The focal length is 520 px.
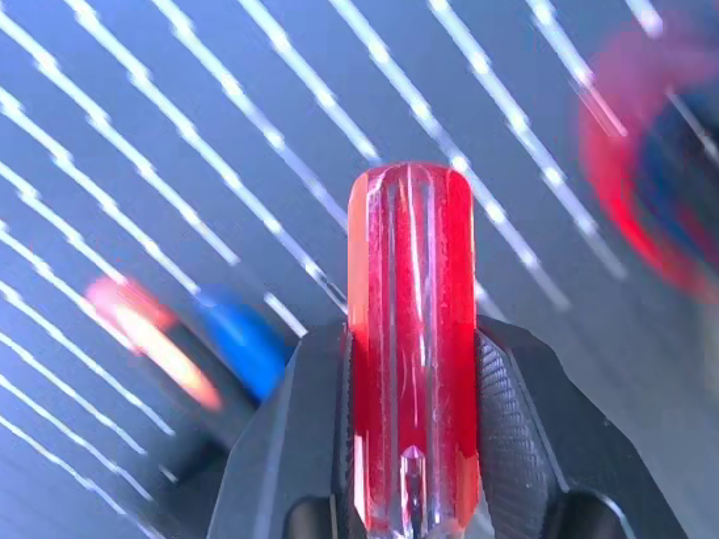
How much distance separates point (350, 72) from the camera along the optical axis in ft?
0.584

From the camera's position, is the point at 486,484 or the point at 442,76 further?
the point at 442,76

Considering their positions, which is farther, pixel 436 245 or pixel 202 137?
pixel 202 137

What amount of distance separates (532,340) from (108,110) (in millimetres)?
173

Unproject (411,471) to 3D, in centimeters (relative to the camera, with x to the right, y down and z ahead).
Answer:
(0.8, 3.3, 8.3)

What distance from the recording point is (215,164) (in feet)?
0.637

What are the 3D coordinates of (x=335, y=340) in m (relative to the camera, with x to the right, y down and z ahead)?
(-0.004, 0.012, 0.086)

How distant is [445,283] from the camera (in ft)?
0.288

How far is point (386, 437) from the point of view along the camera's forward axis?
0.277 ft

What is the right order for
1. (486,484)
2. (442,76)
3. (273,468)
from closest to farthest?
(273,468) → (486,484) → (442,76)

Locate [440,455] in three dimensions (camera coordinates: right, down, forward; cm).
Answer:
(1.3, 3.1, 8.4)

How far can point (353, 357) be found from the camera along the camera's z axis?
0.293 feet

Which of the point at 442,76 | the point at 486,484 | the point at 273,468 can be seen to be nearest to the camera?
the point at 273,468

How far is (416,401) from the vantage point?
0.084m

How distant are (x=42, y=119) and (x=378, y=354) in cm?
17.2

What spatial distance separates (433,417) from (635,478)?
1.26 inches

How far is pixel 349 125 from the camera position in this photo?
18.5 centimetres

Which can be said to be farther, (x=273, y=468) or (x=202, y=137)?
(x=202, y=137)

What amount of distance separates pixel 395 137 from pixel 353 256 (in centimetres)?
10.0

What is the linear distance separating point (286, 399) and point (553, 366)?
1.53 inches

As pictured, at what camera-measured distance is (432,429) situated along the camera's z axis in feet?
0.274

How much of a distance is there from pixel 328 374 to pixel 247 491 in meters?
0.022

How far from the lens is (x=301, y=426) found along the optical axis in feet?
0.214
